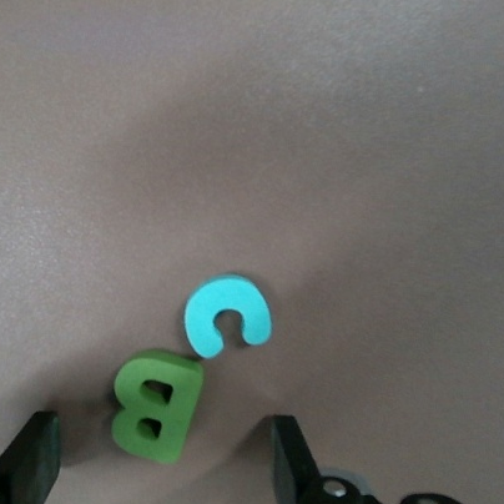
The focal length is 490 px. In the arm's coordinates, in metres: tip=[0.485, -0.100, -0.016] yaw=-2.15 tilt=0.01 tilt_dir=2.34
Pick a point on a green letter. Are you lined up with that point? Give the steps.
Green letter: pixel (154, 421)
Spot straight below the gripper: (164, 447)
Gap right in the picture ≈ -0.002 m
Gap up in the picture ≈ 0.014 m
Picture right, in the arm's axes = (cos(yaw), sin(yaw)) = (cos(-2.15), sin(-2.15)) = (-0.547, -0.837)
Picture up, in the arm's axes = (-sin(yaw), cos(yaw)) = (0.837, -0.547)
Move = gap right × picture right + gap up × picture up = -0.002 × (-0.547, -0.837) + 0.014 × (0.837, -0.547) = (0.013, -0.006) m
Target = tip + move = (0.485, -0.100) + (0.013, -0.006) = (0.498, -0.106) m
Distance to move = √(0.013² + (-0.006)²) = 0.014 m
Lined up (within 0.02 m)? 0.014 < 0.02, so yes
